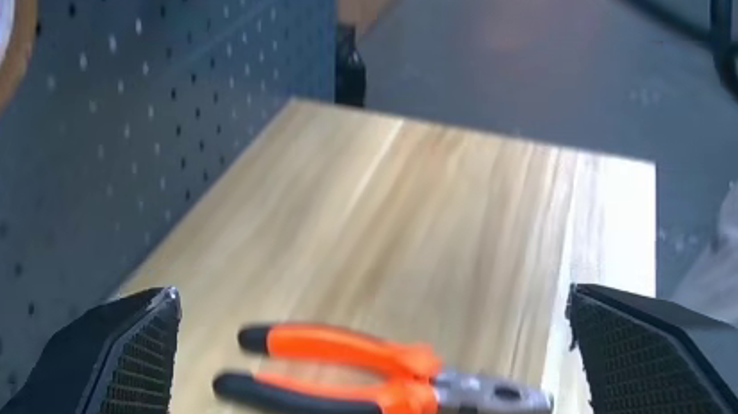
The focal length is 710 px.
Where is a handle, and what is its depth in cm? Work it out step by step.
Pixel: (326, 343)
Endpoints: (240, 331), (441, 364)
Size in pixels = √((441 - 240)² + (364 - 331)²) = 204 px
Actual size ≈ 10.3 cm
Distance = focal length × actual size / size in pixels = 710 × 10.3 / 204 = 35.8 cm
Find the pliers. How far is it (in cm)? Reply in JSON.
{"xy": [420, 391], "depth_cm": 32.3}
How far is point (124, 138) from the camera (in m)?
0.377
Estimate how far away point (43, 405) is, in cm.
7.0
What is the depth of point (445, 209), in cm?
46.3
